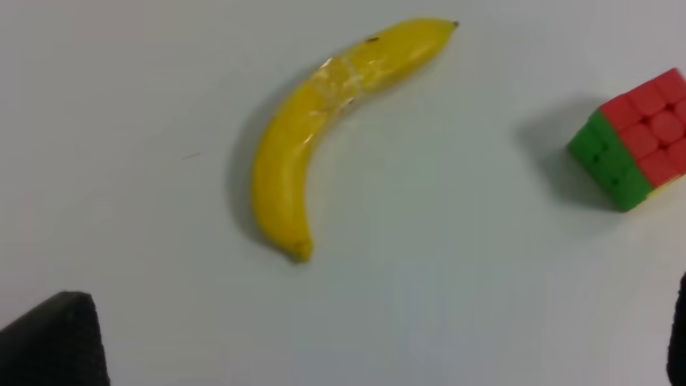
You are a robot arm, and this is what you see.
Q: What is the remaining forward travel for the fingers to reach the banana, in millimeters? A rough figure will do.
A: About 313 millimetres
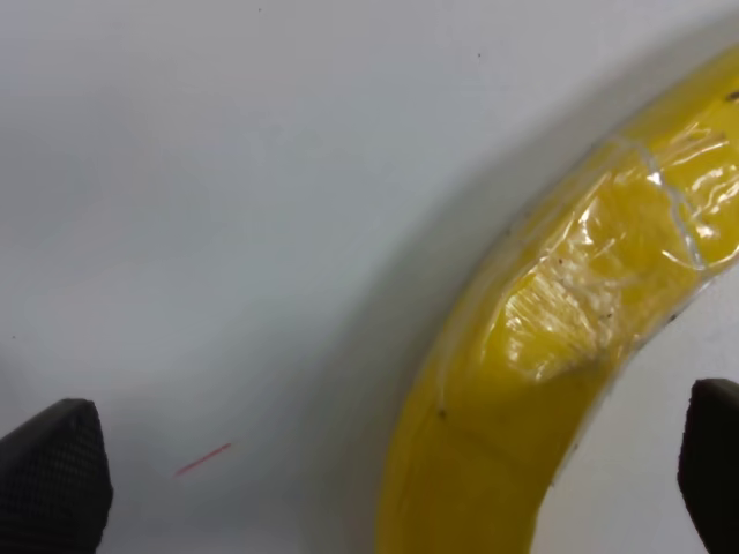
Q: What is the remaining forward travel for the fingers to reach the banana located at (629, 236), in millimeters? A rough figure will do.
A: About 23 millimetres
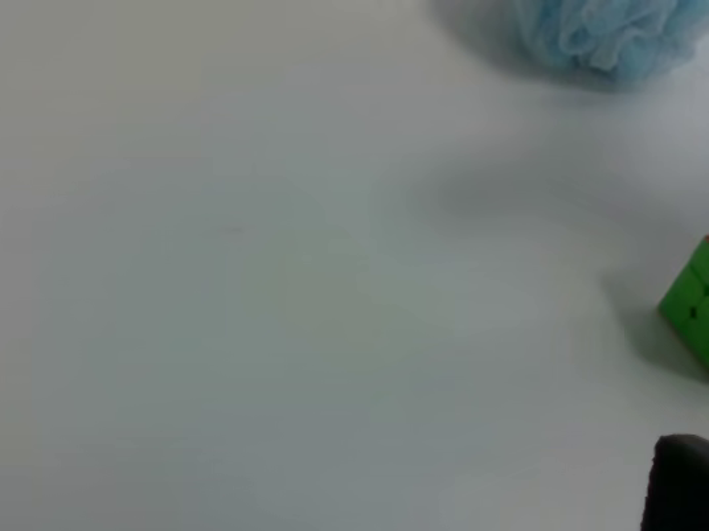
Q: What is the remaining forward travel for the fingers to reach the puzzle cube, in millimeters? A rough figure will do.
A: About 284 millimetres
